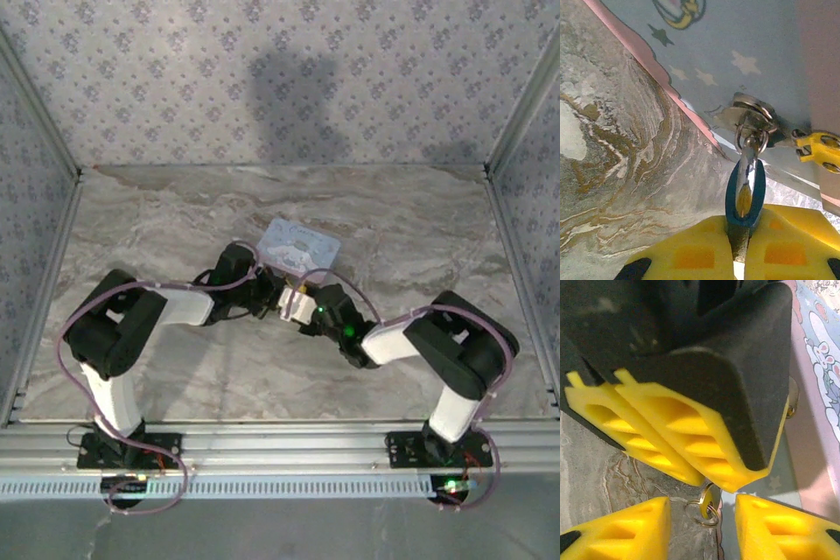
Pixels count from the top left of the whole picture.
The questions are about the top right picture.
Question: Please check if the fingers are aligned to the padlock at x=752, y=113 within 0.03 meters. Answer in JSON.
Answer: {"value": false}

